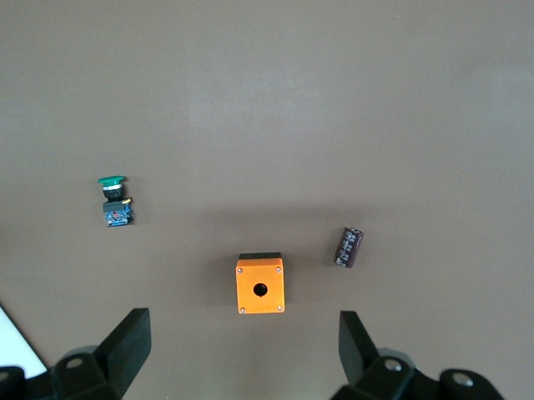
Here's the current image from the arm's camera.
How far off are the gripper fingertips from the orange box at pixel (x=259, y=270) in mm? Answer in JSON. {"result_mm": 334}
